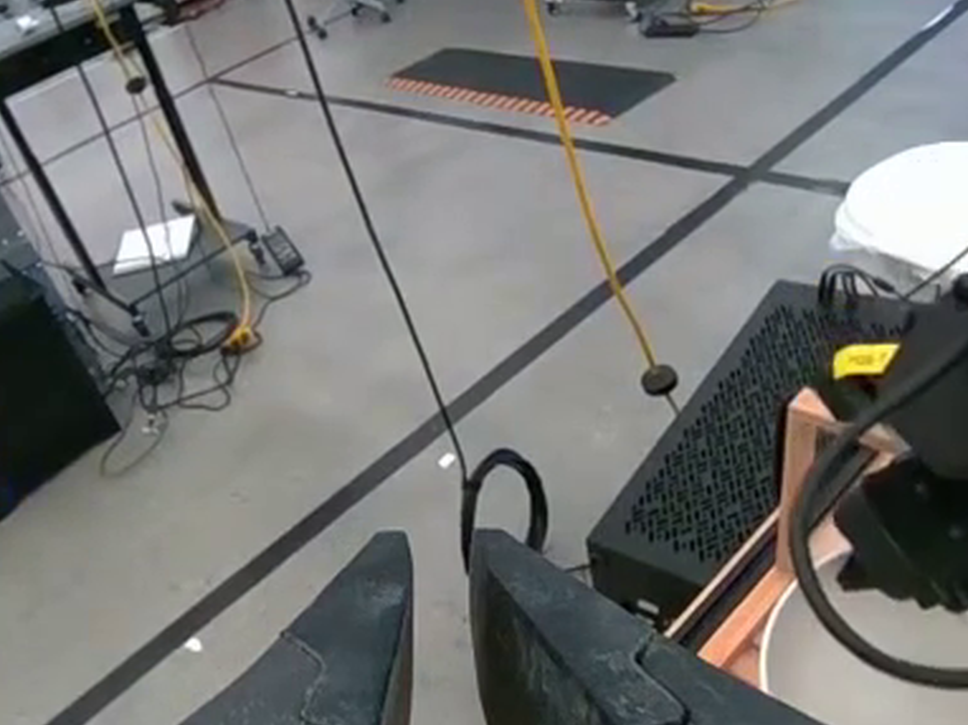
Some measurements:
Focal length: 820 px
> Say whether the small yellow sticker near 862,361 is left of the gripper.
No
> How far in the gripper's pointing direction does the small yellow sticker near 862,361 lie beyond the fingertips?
Something like 281 mm.
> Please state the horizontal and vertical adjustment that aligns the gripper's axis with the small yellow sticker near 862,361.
It's 220 mm to the right and 49 mm down.
